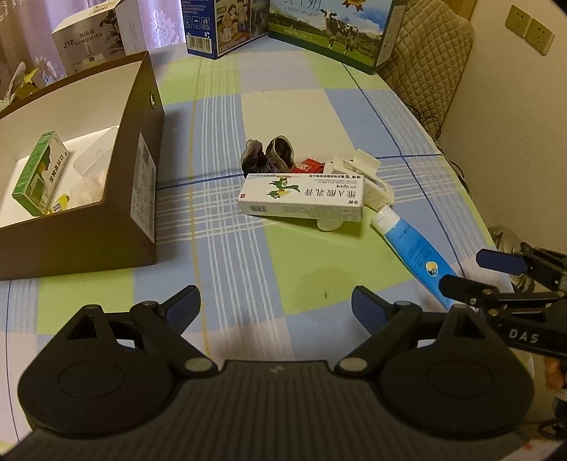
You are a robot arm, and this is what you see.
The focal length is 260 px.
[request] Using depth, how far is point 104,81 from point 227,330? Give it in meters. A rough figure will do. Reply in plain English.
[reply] The actual distance between point 104,81 and point 227,330 is close to 0.36 m.
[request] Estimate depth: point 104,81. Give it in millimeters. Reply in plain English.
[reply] Point 104,81 lies at roughly 270 mm from the camera.
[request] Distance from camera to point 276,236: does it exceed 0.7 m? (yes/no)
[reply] no
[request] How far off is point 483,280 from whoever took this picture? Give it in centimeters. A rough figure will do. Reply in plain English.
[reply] Looking through the camera, point 483,280 is about 26 cm away.
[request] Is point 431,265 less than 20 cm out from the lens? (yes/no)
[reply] no
